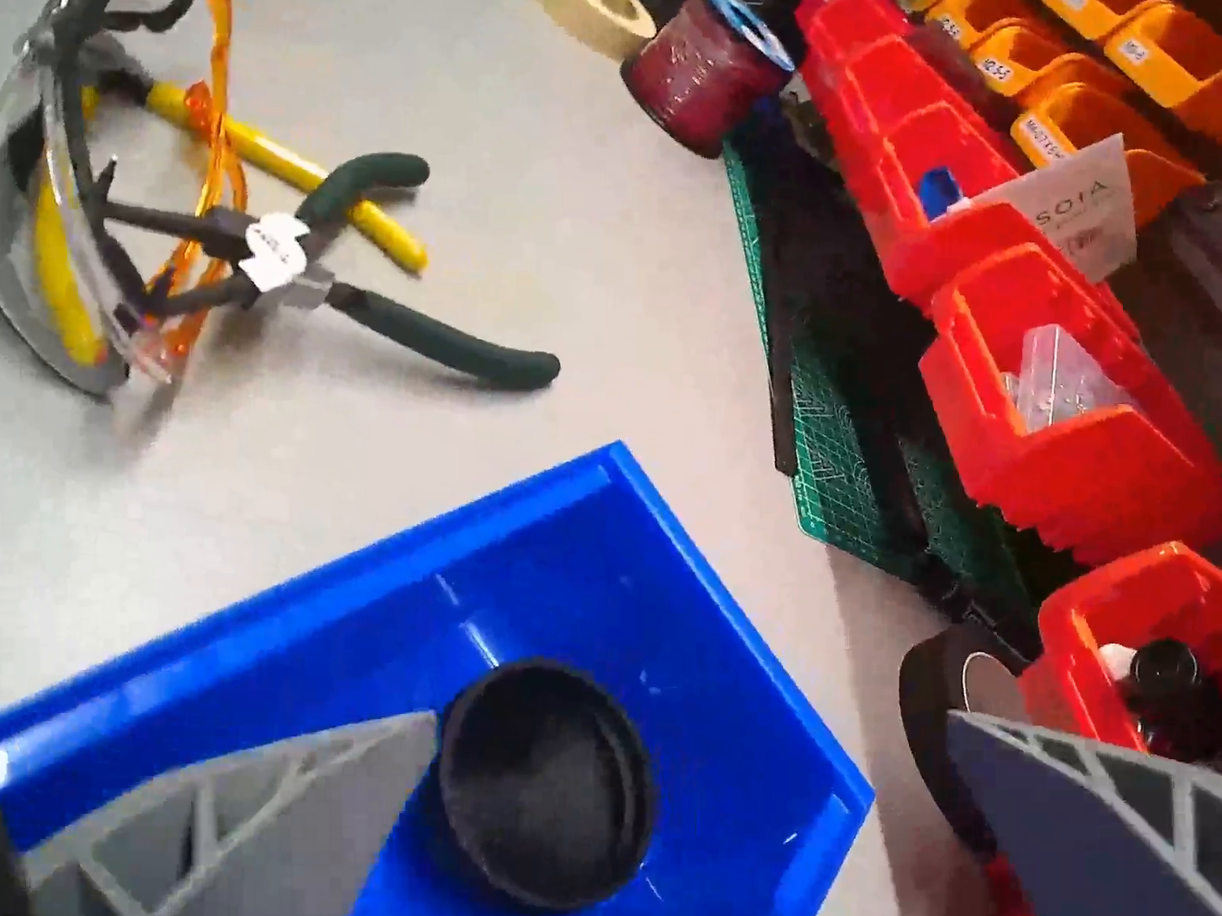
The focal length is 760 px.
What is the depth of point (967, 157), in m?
0.419
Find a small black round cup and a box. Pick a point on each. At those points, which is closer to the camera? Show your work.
Small black round cup: at (544, 795), depth ≈ 17.4 cm
Box: at (356, 604), depth ≈ 12.2 cm
Compare the depths: 12.2 < 17.4
Closer to the camera: box
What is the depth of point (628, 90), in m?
0.523
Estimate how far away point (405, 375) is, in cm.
25.0
